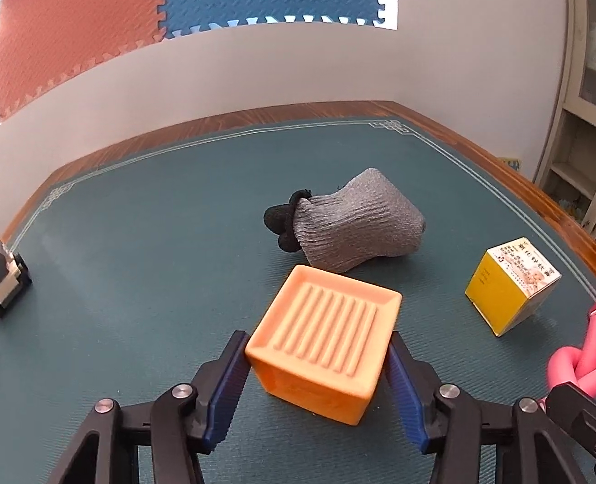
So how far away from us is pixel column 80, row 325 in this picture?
About 17.3 cm.
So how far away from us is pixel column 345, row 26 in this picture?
About 54.8 cm.
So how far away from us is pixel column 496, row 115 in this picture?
About 78.1 cm.
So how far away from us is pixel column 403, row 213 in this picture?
About 18.2 cm.
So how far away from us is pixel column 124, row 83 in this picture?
About 50.4 cm.
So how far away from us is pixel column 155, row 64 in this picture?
About 50.4 cm.
